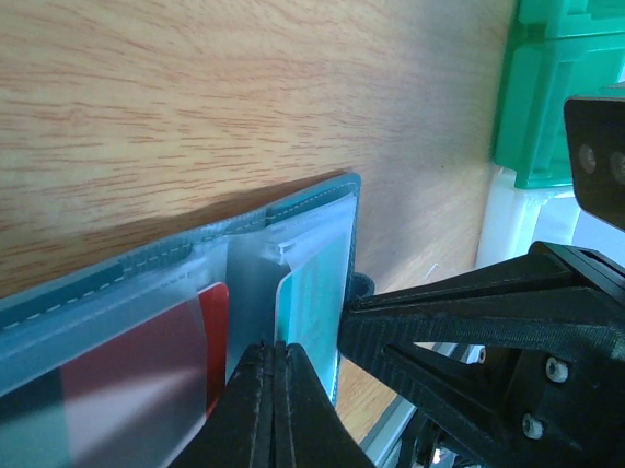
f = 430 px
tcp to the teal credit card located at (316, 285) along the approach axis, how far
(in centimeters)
2.4 cm
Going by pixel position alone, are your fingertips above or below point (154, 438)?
Above
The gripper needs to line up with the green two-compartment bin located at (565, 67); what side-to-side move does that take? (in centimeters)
21.4 cm to the right
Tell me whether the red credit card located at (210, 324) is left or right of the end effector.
Left
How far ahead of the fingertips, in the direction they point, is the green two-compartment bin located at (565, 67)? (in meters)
0.265 m
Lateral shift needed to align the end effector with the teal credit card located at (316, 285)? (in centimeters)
1.1 cm to the right
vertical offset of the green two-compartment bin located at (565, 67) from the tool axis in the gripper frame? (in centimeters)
3.4 cm up
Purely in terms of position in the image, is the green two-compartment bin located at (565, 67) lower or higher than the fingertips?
Higher
